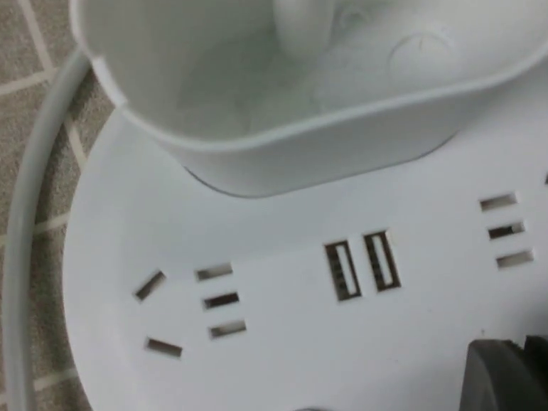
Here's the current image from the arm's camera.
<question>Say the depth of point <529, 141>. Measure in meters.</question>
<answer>Somewhere near 0.138 m.</answer>
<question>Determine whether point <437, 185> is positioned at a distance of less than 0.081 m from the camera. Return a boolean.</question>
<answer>false</answer>
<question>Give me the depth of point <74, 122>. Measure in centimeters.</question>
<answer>The camera is 17.3 cm from point <74, 122>.</answer>
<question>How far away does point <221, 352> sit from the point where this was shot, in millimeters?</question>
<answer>I'd estimate 136 mm.</answer>
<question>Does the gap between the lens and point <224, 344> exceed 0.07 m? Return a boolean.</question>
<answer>true</answer>
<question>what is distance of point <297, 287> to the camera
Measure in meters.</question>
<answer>0.136 m.</answer>
